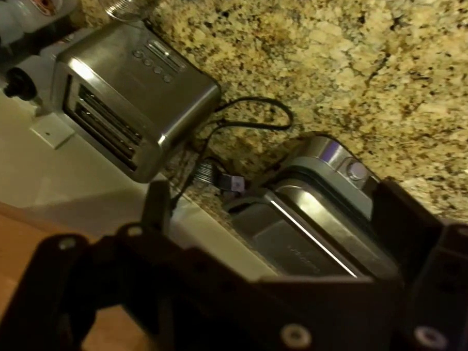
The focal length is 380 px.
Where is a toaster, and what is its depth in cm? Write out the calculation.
Pixel: (135, 98)
Endpoints: (71, 46), (186, 140)
Size in pixels = √((186 − 71)² + (140 − 46)²) = 149 px
Real size ≈ 25.6 cm
Depth = focal length × real size ÷ size in pixels = 380 × 25.6 ÷ 149 = 65.3 cm
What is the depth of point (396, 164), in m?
0.660
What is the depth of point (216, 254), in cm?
85.1
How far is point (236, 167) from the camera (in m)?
0.886
